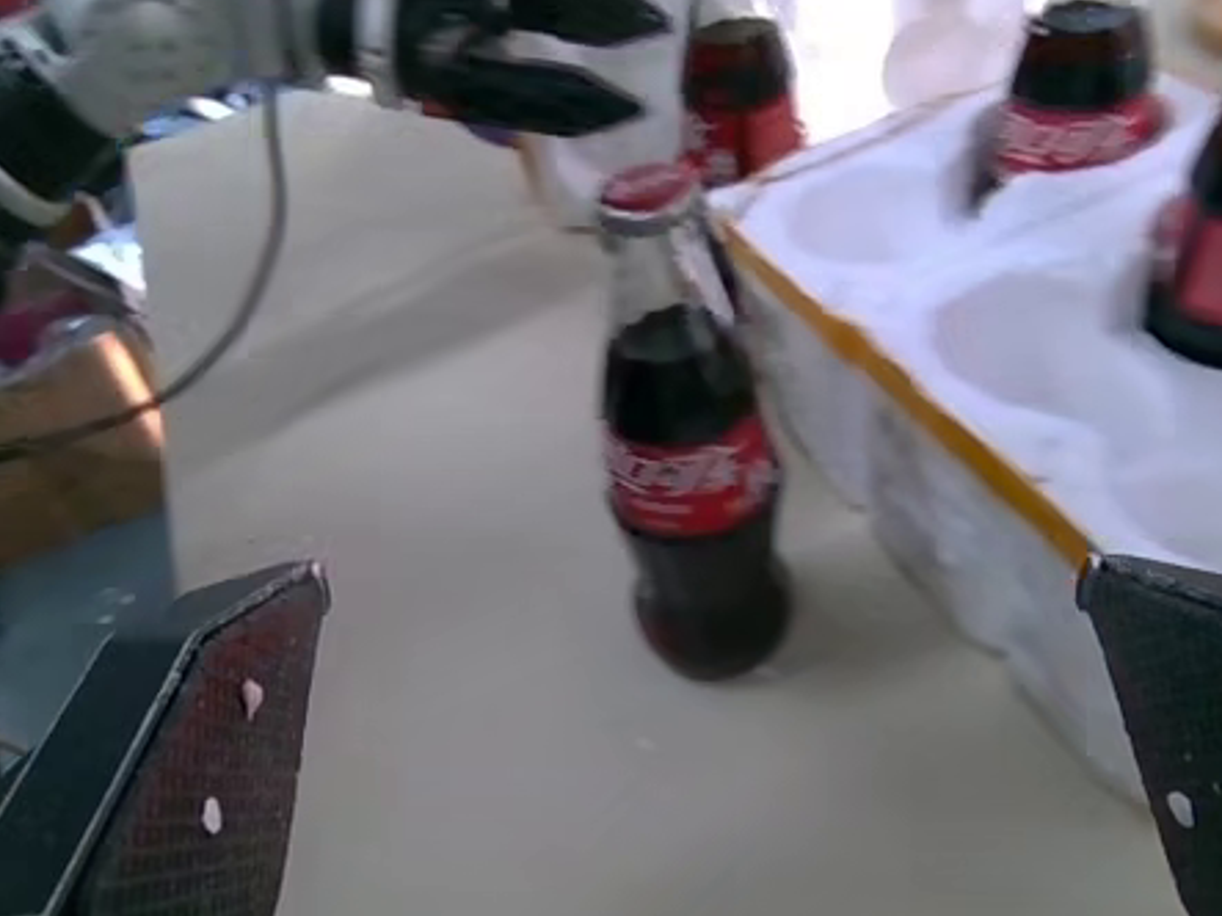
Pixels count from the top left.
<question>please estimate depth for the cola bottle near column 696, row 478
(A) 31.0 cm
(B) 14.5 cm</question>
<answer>A</answer>
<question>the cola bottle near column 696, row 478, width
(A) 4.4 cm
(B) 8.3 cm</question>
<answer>A</answer>
